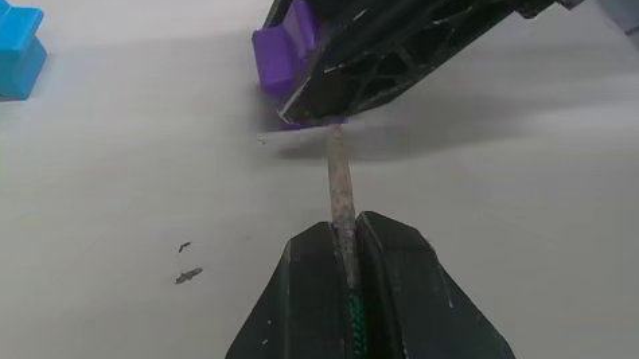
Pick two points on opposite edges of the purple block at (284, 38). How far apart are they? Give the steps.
Actual size ≈ 3.0 cm
Endpoints: (260, 83), (304, 2)
Size in the image = √((304 − 260)² + (83 − 2)²) = 92 px
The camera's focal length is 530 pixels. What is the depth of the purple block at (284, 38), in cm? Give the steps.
Distance from the camera = focal length × actual size ÷ size in the image = 530 × 3.0 ÷ 92 = 17.3 cm
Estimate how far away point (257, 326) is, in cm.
7.1
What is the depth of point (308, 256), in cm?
7.9
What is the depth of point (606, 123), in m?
0.17
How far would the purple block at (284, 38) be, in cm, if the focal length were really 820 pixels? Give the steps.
Distance from the camera = focal length × actual size ÷ size in the image = 820 × 3.0 ÷ 92 = 26.7 cm
